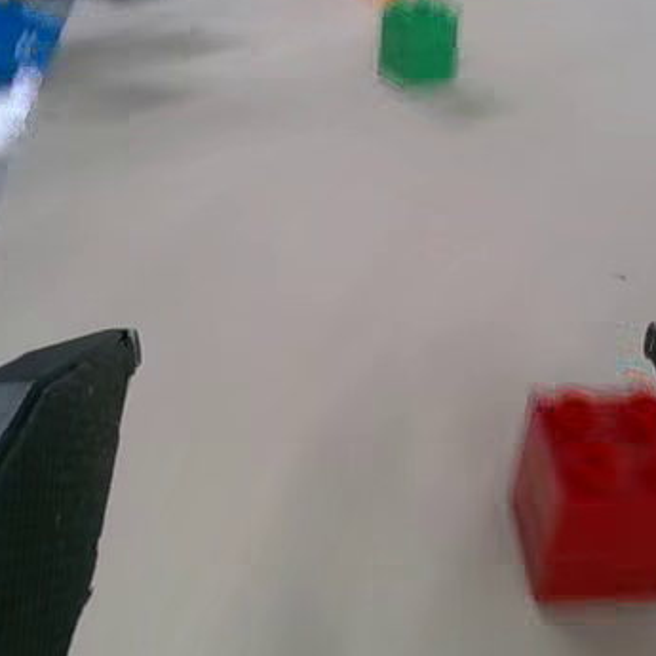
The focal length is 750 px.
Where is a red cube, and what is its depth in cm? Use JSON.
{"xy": [603, 491], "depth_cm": 14.9}
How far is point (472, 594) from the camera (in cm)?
17.3
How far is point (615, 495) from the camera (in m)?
0.148
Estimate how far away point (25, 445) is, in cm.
6.8
